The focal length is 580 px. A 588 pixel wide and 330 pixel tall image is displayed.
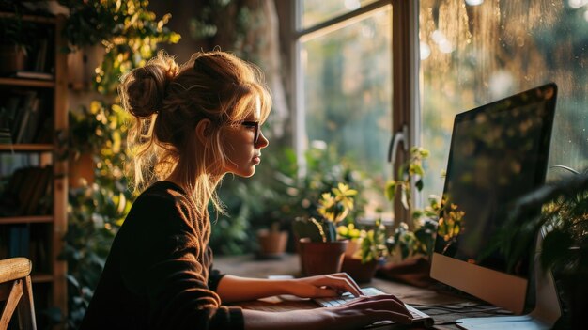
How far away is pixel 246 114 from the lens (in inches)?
60.4

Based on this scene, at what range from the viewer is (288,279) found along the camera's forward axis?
5.61ft

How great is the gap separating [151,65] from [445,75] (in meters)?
1.28

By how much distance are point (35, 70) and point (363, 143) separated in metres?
1.71

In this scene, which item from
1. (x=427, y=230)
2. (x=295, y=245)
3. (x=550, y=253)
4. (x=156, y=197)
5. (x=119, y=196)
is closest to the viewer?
(x=550, y=253)

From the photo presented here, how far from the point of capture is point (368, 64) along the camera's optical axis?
10.3 ft

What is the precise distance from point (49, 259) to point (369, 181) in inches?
64.7

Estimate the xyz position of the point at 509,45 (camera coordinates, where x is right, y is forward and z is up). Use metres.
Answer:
(0.74, 1.98, 0.41)

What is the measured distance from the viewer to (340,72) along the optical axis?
337 centimetres

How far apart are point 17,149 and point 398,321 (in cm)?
208

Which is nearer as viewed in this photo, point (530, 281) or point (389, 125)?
point (530, 281)

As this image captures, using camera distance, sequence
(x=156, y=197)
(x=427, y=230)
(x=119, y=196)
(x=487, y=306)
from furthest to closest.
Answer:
(x=119, y=196), (x=427, y=230), (x=487, y=306), (x=156, y=197)

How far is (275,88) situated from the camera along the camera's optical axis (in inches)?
141

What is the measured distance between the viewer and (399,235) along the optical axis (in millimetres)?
2111

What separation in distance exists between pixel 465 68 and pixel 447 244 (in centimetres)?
95

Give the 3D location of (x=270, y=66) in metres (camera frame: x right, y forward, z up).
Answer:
(-0.15, 3.61, 0.62)

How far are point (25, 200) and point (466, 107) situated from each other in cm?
204

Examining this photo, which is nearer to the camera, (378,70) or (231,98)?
(231,98)

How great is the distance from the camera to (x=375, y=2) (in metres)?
2.86

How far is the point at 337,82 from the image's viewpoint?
339cm

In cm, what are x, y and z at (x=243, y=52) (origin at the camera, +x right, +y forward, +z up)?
(-32, 362, 71)

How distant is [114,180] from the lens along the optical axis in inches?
111

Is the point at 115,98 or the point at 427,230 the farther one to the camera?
the point at 115,98
